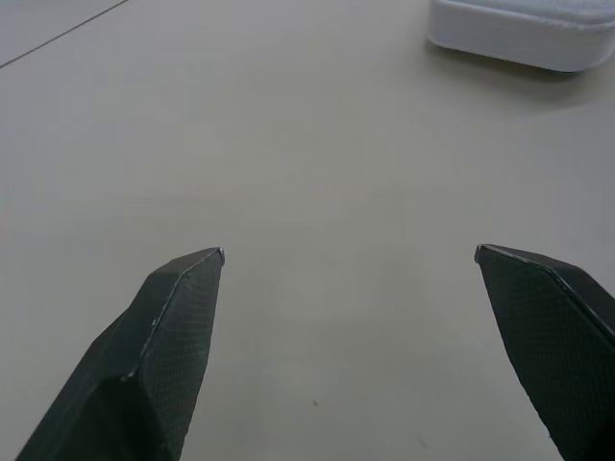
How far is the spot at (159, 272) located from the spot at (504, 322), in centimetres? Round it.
Around 8 centimetres.
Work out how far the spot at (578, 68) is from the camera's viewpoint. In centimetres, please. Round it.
17 centimetres from the camera.
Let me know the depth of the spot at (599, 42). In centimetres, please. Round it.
16 centimetres from the camera.
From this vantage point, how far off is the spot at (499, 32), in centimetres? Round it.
Looks like 18 centimetres.
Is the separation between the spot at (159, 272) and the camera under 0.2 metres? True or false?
True
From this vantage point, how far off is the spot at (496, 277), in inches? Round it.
The camera is 4 inches from the spot at (496, 277).
